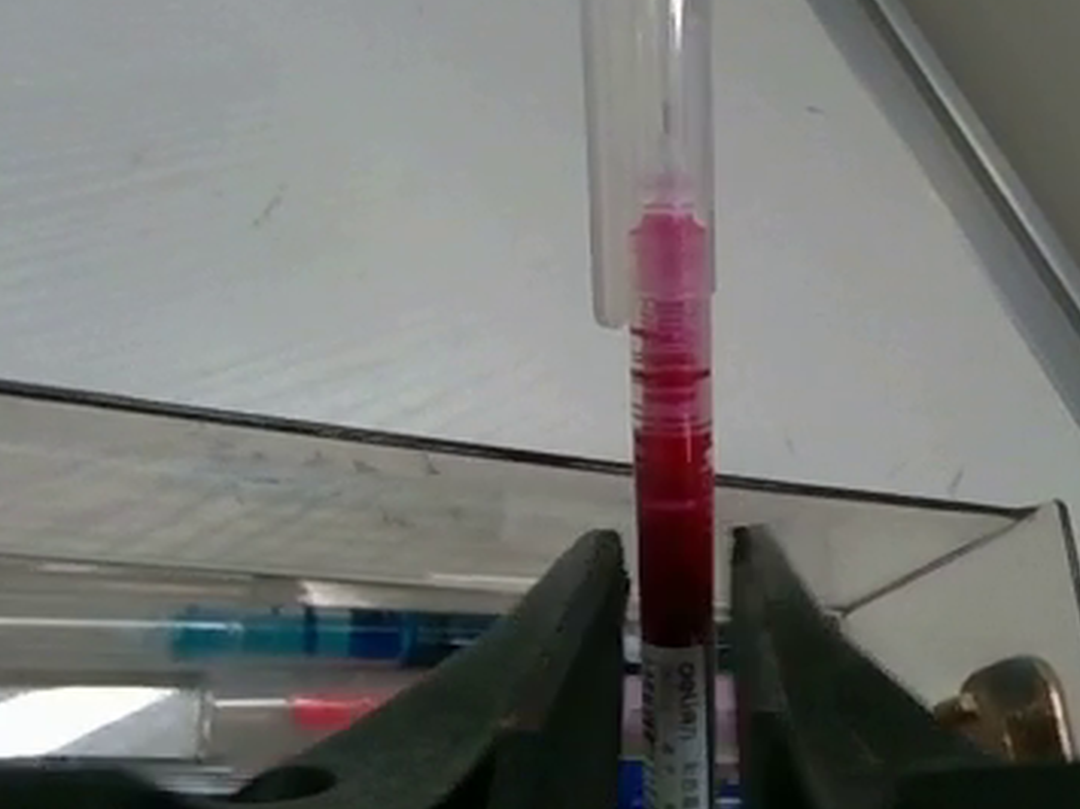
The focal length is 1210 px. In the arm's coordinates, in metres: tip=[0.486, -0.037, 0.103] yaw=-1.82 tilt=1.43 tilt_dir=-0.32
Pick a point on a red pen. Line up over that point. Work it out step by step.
Red pen: at (673, 390)
Going straight down, the gripper lands at: (494, 713)
Error right in the image ≈ -0.011 m, after correcting for the viewing angle (in raw pixels, the point is right of the landing spot)
Error up in the image ≈ 0.008 m
Image right, in the arm's axes = (cos(yaw), sin(yaw)) = (cos(-1.82), sin(-1.82)) = (-0.247, -0.969)
Image up, in the arm's axes = (-sin(yaw), cos(yaw)) = (0.969, -0.247)
Move = error right × image right + error up × image up = -0.011 × (-0.247, -0.969) + 0.008 × (0.969, -0.247) = (0.010, 0.009) m
Target = tip + move = (0.486, -0.037) + (0.010, 0.009) = (0.496, -0.028) m
Distance to move = √(0.010² + 0.009²) = 0.013 m
Lined up already (within 0.02 m)? 0.013 < 0.02, so yes
